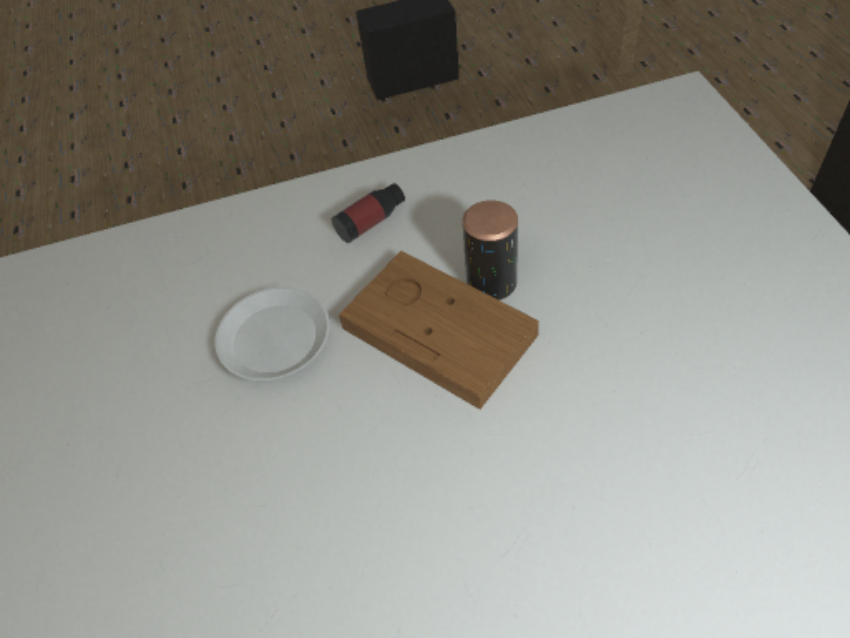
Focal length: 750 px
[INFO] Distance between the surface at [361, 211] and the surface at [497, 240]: 239 mm
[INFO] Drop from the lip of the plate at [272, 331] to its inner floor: 14 mm
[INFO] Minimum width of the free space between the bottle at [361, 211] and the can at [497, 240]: 150 mm
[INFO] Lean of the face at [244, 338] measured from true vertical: 89°
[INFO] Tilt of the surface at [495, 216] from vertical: 90°
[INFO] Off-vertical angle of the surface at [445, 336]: 90°
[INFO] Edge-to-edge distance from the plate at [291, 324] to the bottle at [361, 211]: 102 mm
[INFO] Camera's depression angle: 53°
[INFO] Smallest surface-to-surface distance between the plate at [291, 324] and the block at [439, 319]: 14 mm
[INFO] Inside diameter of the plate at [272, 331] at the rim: 139 mm
